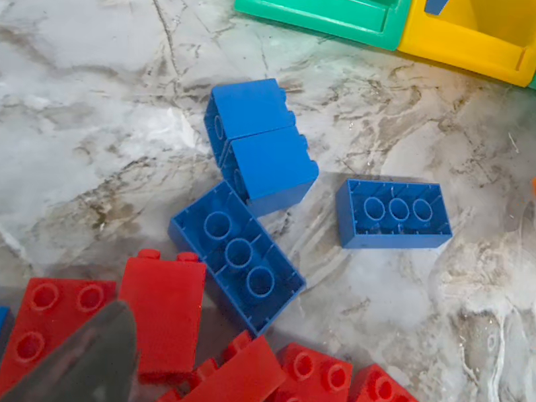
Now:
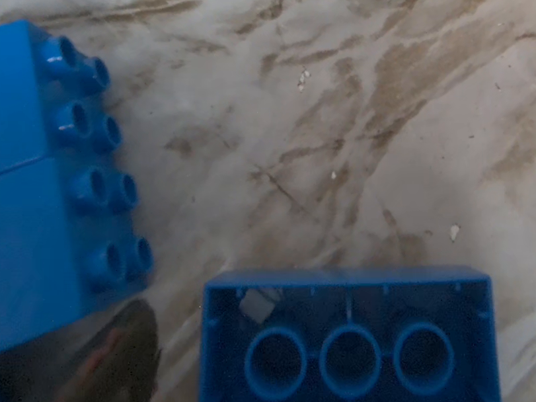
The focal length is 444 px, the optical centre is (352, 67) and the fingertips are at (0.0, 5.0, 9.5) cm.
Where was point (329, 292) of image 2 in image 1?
[388, 186]
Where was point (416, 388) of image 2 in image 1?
[422, 220]
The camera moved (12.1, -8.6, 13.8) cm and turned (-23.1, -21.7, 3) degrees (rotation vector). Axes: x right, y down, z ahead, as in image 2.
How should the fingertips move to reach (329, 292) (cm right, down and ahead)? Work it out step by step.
Same point in image 1: (388, 186)
Lens distortion: small
Without the rotation = (388, 186) rotated by (23.1, 21.7, -3) degrees = (573, -2)
Disparity in y = -2 - 292 = -294 px
Pixels from centre = -2 - 67 = -69 px
Depth = (focal length * move down - pixels from centre * move ahead) / disparity = (444 * (-8.6) - (-69) * 13.8) / (-294) = (-3818.4 - (-952.2)) / (-294) = -2866.2 / (-294) = 9.7 cm
Right of the camera ≈ -0.5 cm
Down from the camera ≈ 4.6 cm
From the fingertips = (right, down, depth) - fingertips = (-0.5, 4.6, 9.7) - (0.0, 5.0, 9.5) = (-0.5, -0.4, 0.2) cm
Between the fingers? yes
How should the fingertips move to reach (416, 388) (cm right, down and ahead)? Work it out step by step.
Same point in image 1: (422, 220)
Lens distortion: small
Without the rotation = (422, 220) rotated by (23.1, 21.7, -3) degrees = (612, 32)
Disparity in y = 32 - 388 = -356 px
Pixels from centre = 32 - 67 = -35 px
Depth = (focal length * move down - pixels from centre * move ahead) / disparity = (444 * (-8.6) - (-35) * 13.8) / (-356) = (-3818.4 - (-483)) / (-356) = -3335.4 / (-356) = 9.4 cm
Right of the camera ≈ 1.3 cm
Down from the camera ≈ 6.3 cm
From the fingertips = (right, down, depth) - fingertips = (1.3, 6.3, 9.4) - (0.0, 5.0, 9.5) = (1.3, 1.3, -0.1) cm
Between the fingers? maybe
